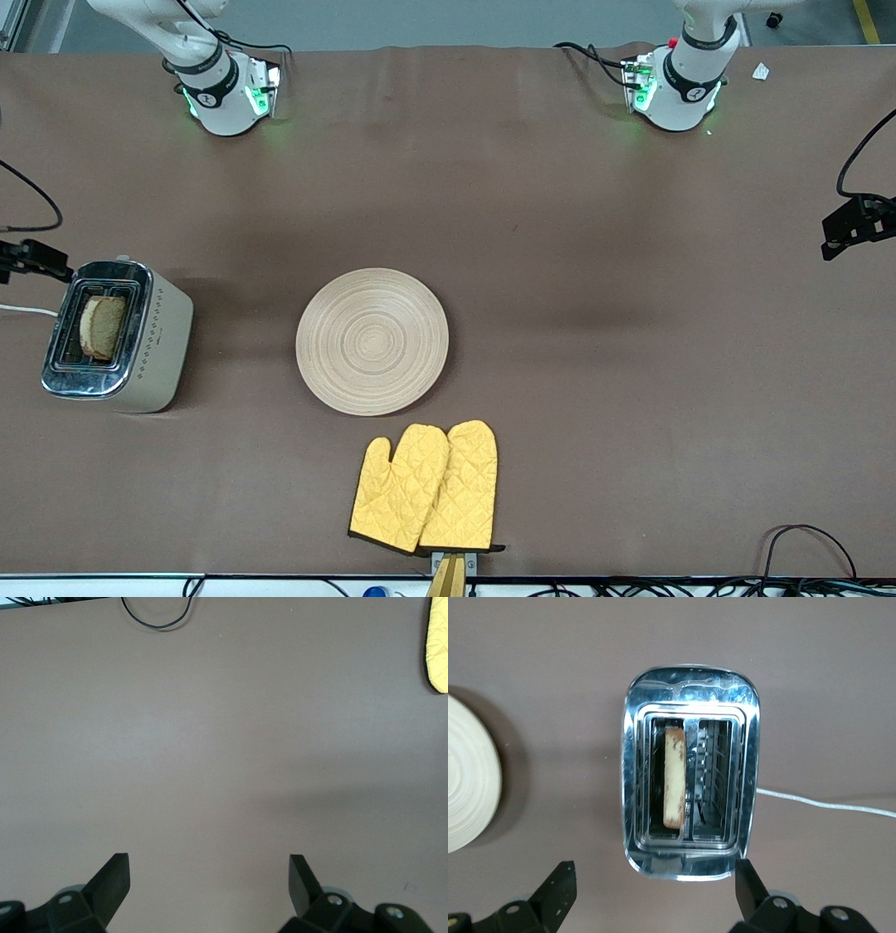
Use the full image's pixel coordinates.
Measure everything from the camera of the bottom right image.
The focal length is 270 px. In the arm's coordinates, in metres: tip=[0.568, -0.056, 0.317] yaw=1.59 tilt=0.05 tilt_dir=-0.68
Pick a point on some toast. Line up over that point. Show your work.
Toast: pixel (673, 781)
Going straight down, the gripper lands at: (664, 809)
Offset right in the picture ≈ 0.010 m
Offset up in the picture ≈ 0.029 m
Picture right, in the arm's axes = (cos(yaw), sin(yaw)) = (cos(1.59), sin(1.59)) = (-0.019, 1.000)
Picture up, in the arm's axes = (-sin(yaw), cos(yaw)) = (-1.000, -0.019)
Move = offset right · picture right + offset up · picture up = 0.010 · (-0.019, 1.000) + 0.029 · (-1.000, -0.019) = (-0.029, 0.009) m
New position = tip + move = (0.568, -0.056) + (-0.029, 0.009) = (0.539, -0.047) m
Distance to move = √((-0.029)² + 0.009²) = 0.030 m
Lined up to begin with (within 0.02 m)? 0.030 ≥ 0.02, so no
